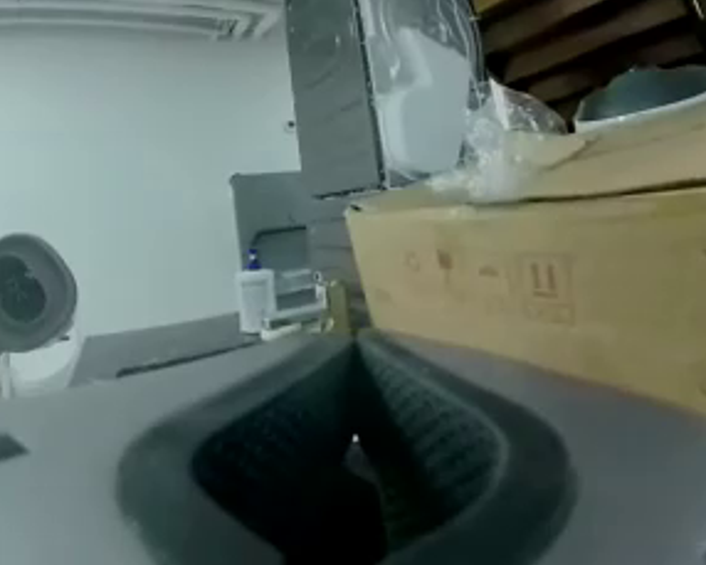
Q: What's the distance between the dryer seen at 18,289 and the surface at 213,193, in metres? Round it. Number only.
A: 2.6
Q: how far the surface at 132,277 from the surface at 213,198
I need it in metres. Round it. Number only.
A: 0.8
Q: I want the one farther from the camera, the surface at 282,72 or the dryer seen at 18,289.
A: surface at 282,72
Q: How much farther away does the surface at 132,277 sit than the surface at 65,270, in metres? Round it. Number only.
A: 2.1
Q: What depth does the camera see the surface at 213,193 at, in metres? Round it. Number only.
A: 2.6
